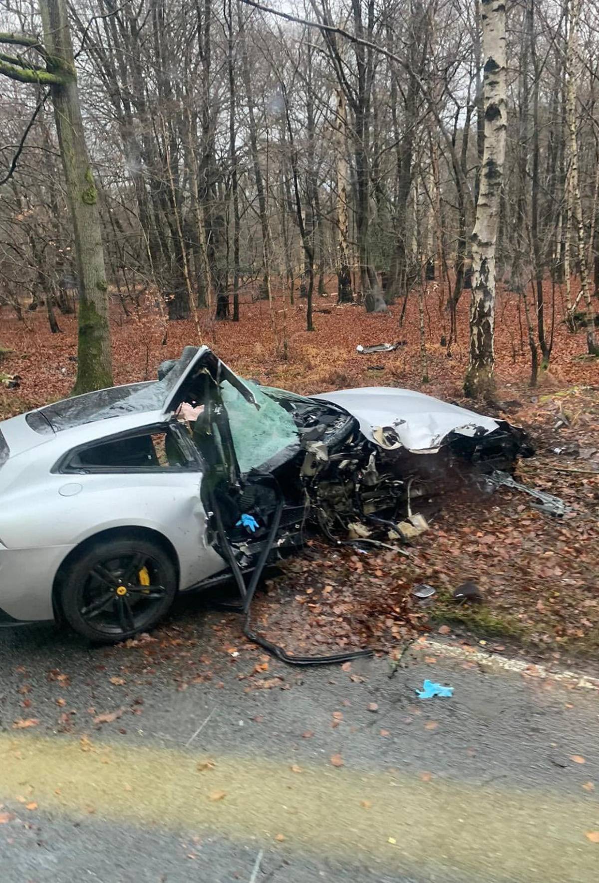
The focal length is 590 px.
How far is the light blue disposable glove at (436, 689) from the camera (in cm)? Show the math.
Endpoints: (415, 691), (453, 688)
Actual size ≈ 22.0 cm
Apparent size = √((453 - 415)² + (691 - 688)²) = 38 px
Depth = focal length × actual size / apparent size = 590 × 22.0 / 38 = 341.6 cm
